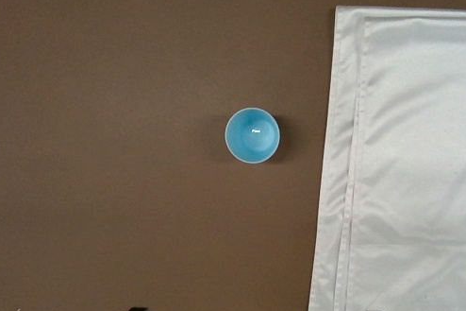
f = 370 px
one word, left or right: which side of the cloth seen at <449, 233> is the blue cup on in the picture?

Left.

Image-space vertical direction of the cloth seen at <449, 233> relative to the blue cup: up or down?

Down.

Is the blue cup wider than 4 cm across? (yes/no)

Yes.

